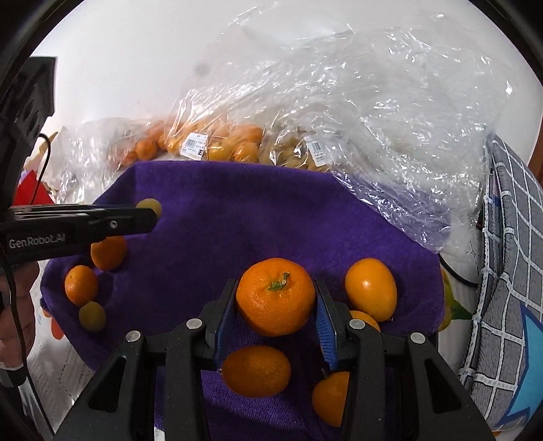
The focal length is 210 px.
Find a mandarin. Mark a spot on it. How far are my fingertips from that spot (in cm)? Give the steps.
Where the fingertips would meet: at (277, 288), depth ≈ 12.9 cm
Mandarin: at (276, 295), depth ≈ 9.3 cm
Forward = object depth - fingertip depth = 9.3 - 12.9 = -3.6 cm
Right of the fingertips ≈ -0.1 cm
Down from the fingertips ≈ -0.7 cm
Total distance = √(forward² + right² + down²) = √((-3.6)² + (-0.1)² + (-0.7)²) = 3.7 cm
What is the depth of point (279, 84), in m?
0.225
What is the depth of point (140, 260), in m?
0.163
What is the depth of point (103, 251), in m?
0.140
